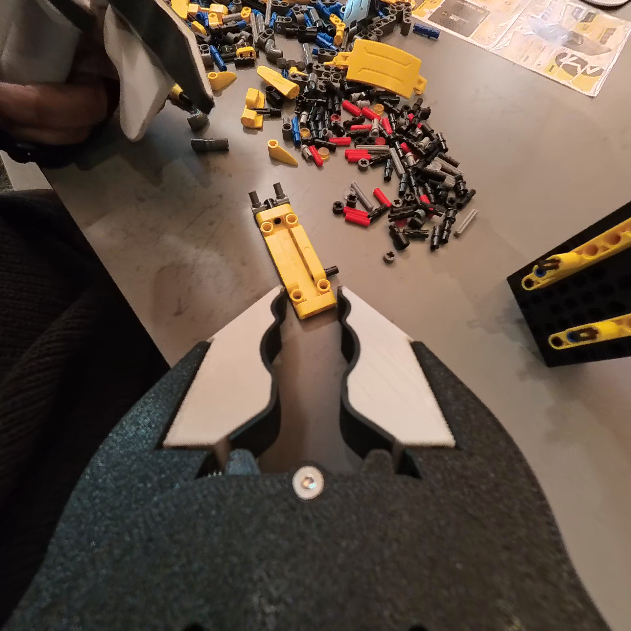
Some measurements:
The grey table at 526,408 and the printed sheet at 529,41 sit about 0.323 m from each other.
Of pixel 147,425 and the printed sheet at 529,41, the one sitting further away is the printed sheet at 529,41.
The depth at pixel 437,338 is 0.151 m.
For the grey table at 526,408 versus pixel 388,9, the deeper object is pixel 388,9.
The camera sees pixel 90,199 at a depth of 0.170 m.
Measured from the camera, pixel 243,486 is 0.052 m away.
The picture puts pixel 600,182 at a depth of 0.191 m.
Pixel 499,396 sits 0.142 m from the camera.
